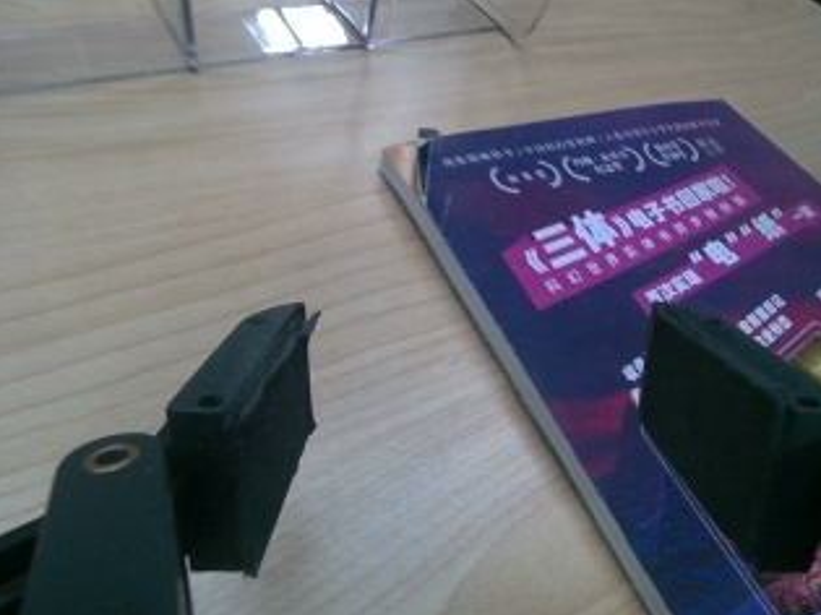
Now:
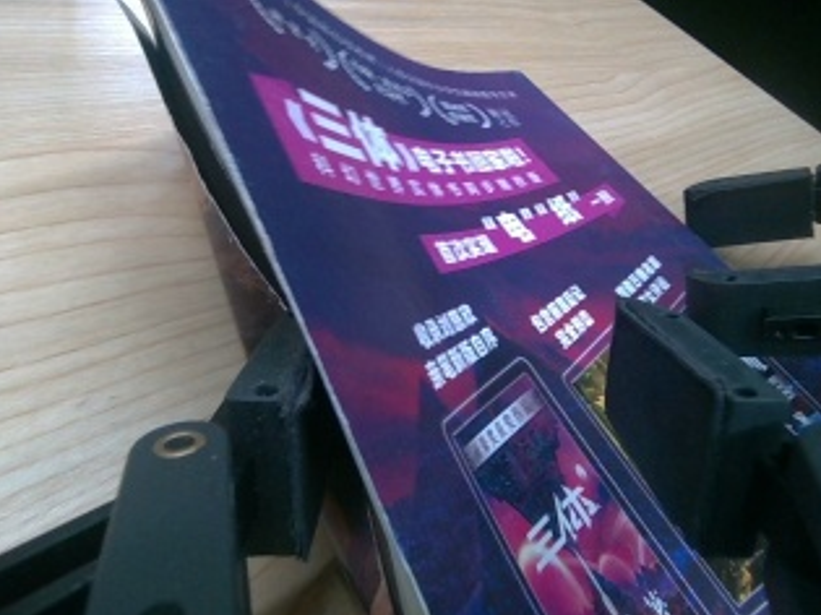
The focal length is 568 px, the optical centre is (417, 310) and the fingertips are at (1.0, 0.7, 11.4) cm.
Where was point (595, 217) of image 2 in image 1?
[797, 231]
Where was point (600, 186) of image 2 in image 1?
[802, 202]
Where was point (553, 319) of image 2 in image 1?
[751, 327]
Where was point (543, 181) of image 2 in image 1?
[747, 202]
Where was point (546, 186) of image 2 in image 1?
[750, 207]
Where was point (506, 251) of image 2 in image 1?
[711, 278]
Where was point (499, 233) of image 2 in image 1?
[704, 263]
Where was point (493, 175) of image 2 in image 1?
[701, 208]
